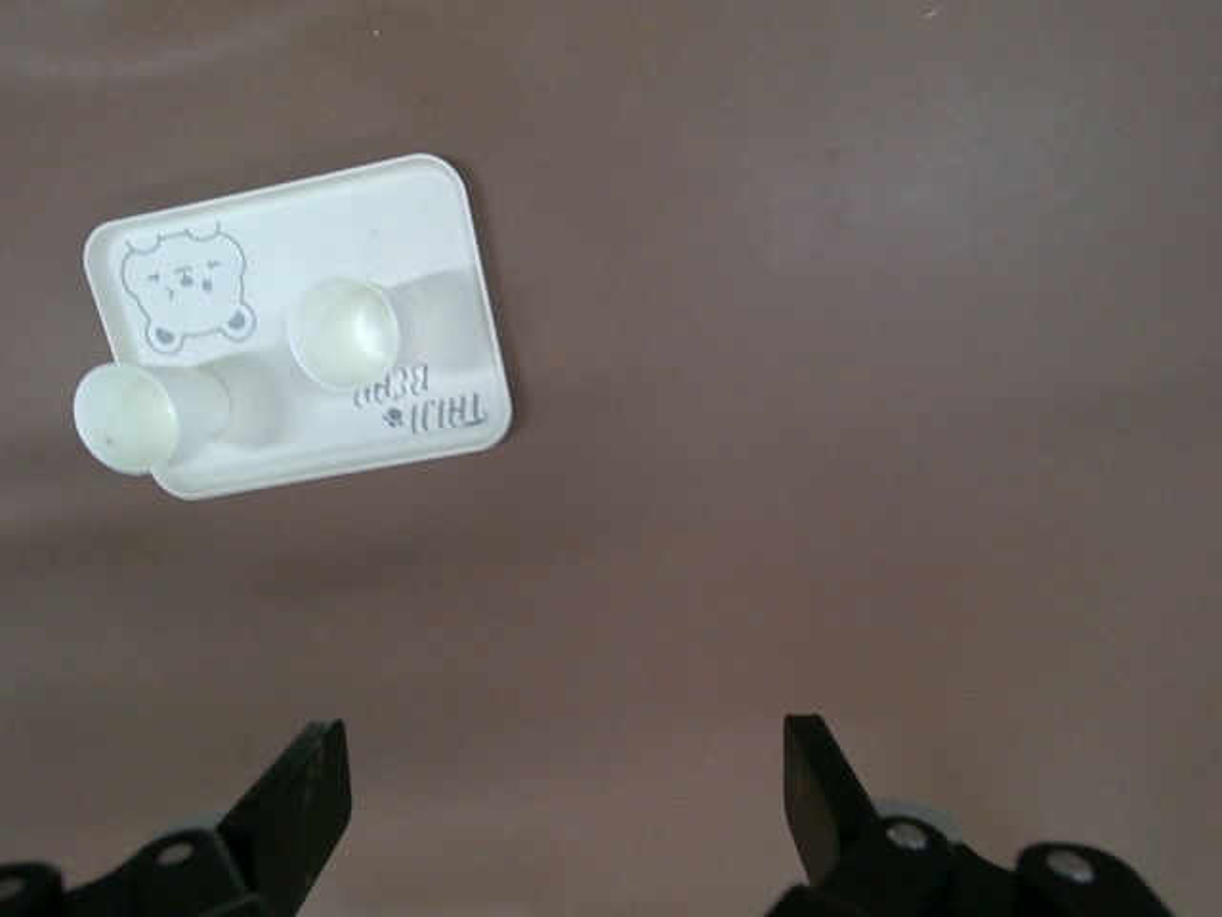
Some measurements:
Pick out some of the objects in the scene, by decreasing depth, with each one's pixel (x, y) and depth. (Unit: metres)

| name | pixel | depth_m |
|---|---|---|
| white rectangular tray | [212, 285] | 0.578 |
| white plastic cup | [346, 335] | 0.534 |
| white plastic cup | [134, 419] | 0.518 |

